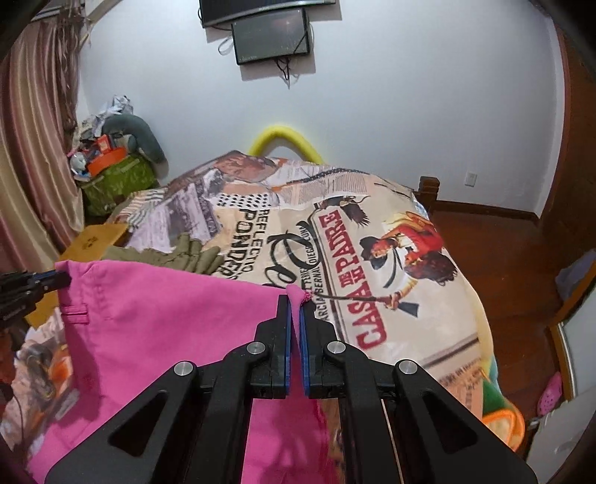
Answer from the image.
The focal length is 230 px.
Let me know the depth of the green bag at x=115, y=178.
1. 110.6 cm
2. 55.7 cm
1. 110.6 cm
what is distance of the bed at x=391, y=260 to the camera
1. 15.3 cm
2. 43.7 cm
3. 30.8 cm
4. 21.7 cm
3. 30.8 cm
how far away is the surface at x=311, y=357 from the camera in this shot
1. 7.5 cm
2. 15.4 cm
1. 7.5 cm
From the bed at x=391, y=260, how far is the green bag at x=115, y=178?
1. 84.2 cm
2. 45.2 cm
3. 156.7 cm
3. 156.7 cm
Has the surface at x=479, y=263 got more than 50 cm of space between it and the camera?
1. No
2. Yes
2. Yes
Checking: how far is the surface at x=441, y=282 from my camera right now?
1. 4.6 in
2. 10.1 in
2. 10.1 in
